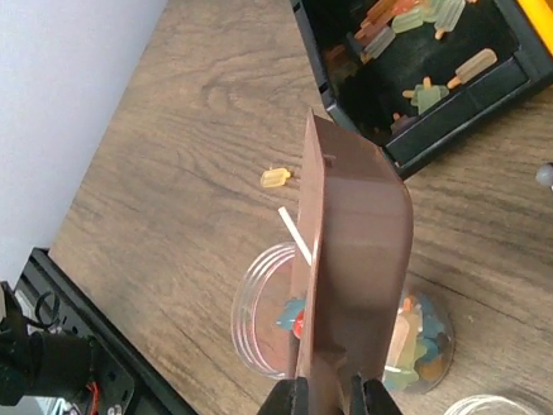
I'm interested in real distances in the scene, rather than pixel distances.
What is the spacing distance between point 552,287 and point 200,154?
0.384 m

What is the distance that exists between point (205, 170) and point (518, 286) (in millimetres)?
343

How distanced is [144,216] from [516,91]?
0.428 meters

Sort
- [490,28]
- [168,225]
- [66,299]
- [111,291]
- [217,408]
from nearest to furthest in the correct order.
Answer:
[490,28], [217,408], [168,225], [111,291], [66,299]

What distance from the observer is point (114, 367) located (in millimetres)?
491

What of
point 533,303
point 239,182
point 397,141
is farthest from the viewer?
point 239,182

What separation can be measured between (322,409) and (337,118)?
9.52 inches

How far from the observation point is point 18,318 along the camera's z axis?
18.64 inches

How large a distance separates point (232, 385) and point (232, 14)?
0.428 m

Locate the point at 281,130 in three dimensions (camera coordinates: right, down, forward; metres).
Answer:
(0.005, -0.070, 0.461)

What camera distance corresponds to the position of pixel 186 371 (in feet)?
1.431

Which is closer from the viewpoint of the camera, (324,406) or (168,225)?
(324,406)

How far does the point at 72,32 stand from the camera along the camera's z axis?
736mm

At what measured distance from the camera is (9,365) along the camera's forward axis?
44.3cm

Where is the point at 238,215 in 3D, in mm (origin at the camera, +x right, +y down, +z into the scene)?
(-34, 8, 462)

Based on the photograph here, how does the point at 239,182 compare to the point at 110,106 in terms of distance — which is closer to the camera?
the point at 239,182

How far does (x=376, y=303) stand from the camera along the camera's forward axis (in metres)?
0.100

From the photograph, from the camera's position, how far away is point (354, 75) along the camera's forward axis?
37.5 centimetres

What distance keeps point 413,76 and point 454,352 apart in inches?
8.09

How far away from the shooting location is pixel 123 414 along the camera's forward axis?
1.504 ft

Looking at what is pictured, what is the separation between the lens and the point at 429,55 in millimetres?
366

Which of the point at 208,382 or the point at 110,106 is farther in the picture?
the point at 110,106

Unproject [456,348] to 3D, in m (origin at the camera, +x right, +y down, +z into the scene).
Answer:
(0.105, 0.083, 0.278)
